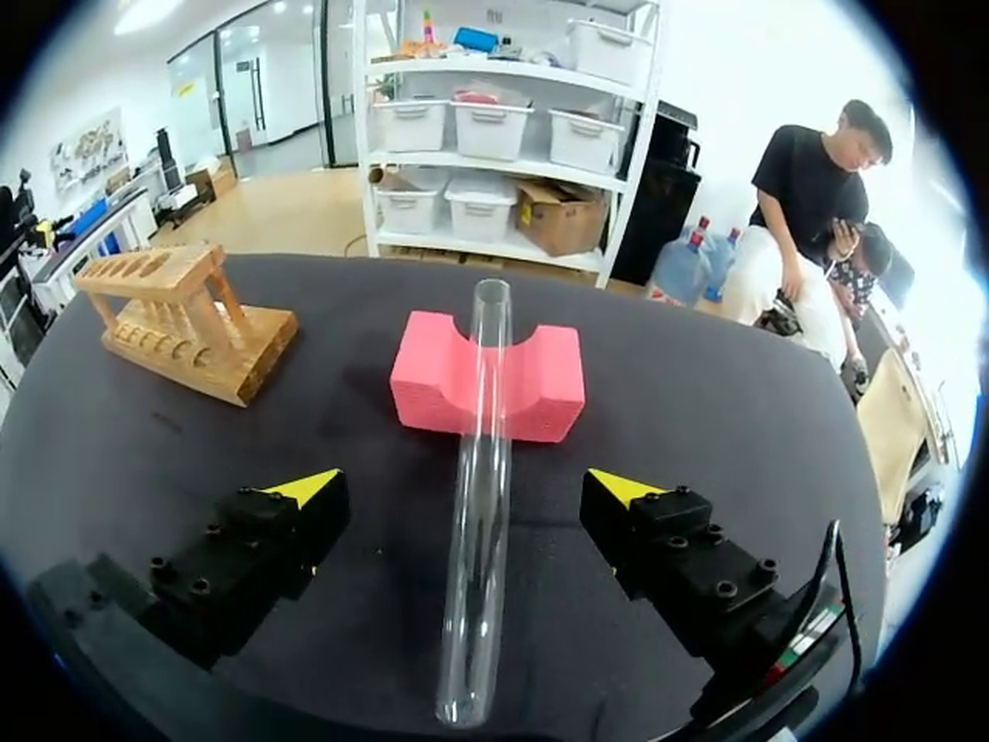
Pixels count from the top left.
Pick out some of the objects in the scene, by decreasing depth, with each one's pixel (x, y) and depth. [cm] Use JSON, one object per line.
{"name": "white metal shelf", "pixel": [515, 246], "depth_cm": 140.8}
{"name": "white plastic storage bin", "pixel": [413, 211], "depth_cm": 134.7}
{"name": "blue cylindrical object", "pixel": [720, 251], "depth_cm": 130.6}
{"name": "white plastic storage bin", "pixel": [481, 203], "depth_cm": 126.5}
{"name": "cardboard box", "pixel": [560, 218], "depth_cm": 123.9}
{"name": "blue cylindrical object", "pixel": [682, 271], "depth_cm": 116.1}
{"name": "white metal shelf", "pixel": [529, 163], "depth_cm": 109.8}
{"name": "white plastic storage bin", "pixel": [405, 125], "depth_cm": 102.1}
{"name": "white plastic storage bin", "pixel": [578, 141], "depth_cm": 100.5}
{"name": "white plastic storage bin", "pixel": [484, 130], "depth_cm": 99.1}
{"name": "pink foam block", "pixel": [433, 376], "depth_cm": 13.0}

